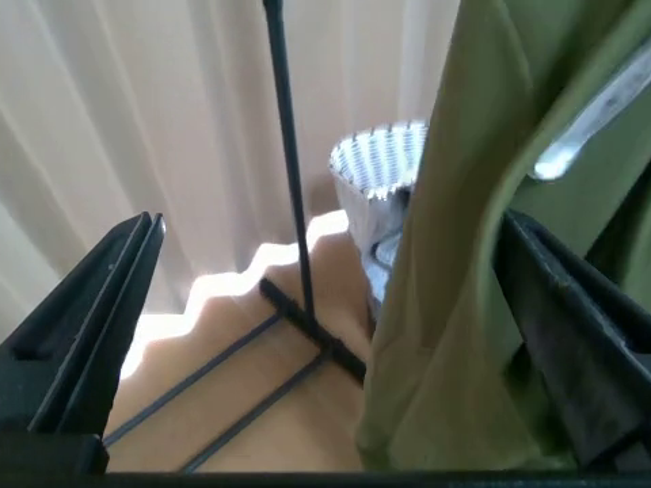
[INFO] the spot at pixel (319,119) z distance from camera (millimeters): 1032
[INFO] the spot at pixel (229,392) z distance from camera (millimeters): 976
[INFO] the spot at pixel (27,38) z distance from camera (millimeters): 618
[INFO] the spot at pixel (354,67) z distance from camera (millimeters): 1014
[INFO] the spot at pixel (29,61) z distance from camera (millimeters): 630
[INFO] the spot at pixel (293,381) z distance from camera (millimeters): 989
